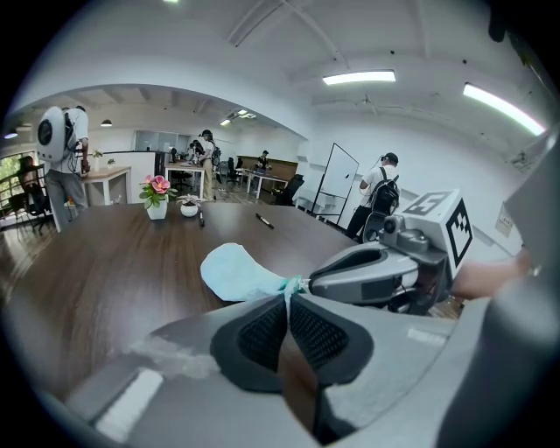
| nearer to lens (the spot at (178, 137) / the spot at (381, 131)) | the spot at (381, 131) |
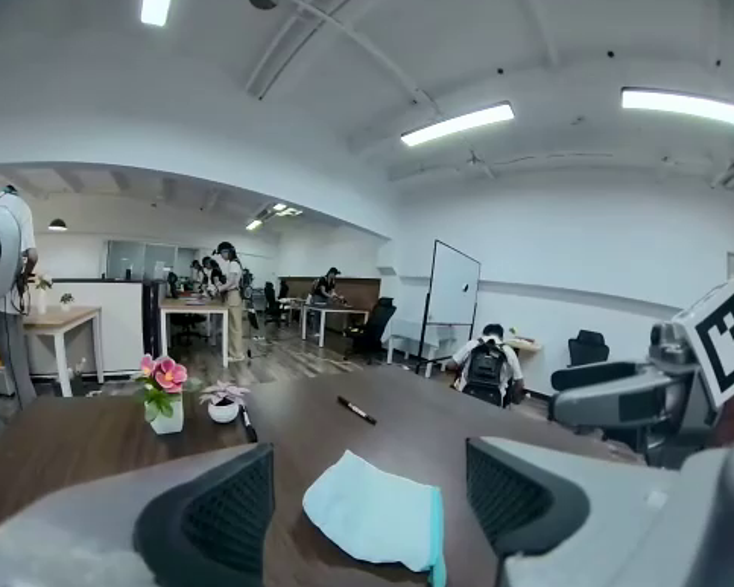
| nearer to lens (the spot at (301, 295) / the spot at (555, 444)) | the spot at (555, 444) |
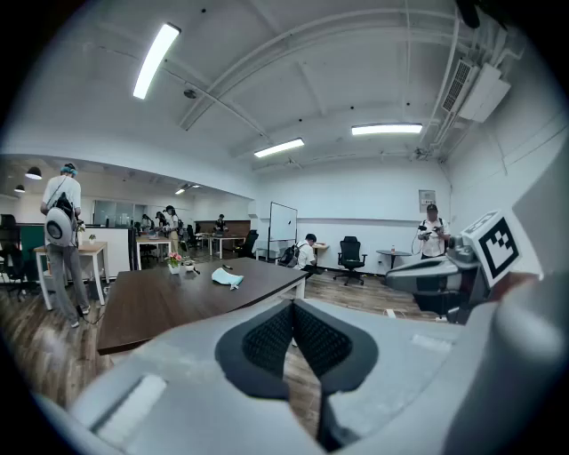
| nearer to lens (the spot at (314, 107) / the spot at (271, 196)) | the spot at (314, 107) |
